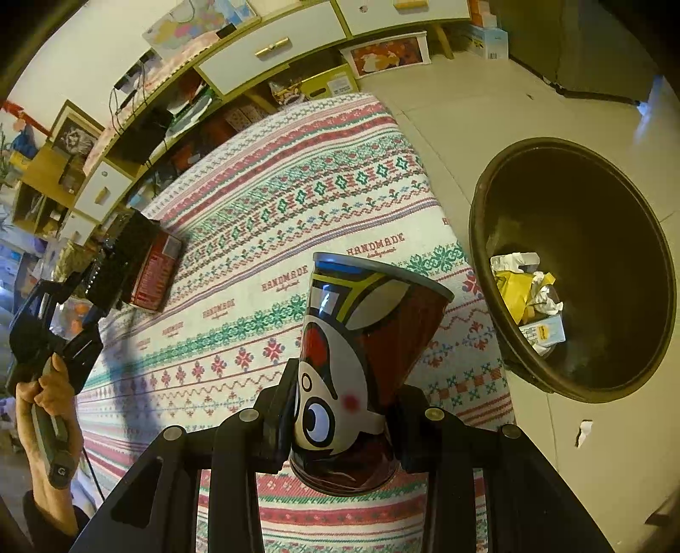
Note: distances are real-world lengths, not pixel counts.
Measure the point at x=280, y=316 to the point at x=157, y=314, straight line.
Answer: Approx. 17.1 centimeters.
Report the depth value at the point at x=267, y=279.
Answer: Approx. 19.4 centimeters.
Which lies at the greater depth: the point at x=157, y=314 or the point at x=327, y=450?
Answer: The point at x=157, y=314.
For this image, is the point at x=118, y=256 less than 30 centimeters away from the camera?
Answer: Yep.
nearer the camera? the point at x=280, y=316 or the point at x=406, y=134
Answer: The point at x=280, y=316.
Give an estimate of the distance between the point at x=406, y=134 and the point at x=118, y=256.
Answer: Approx. 67.9 centimeters.
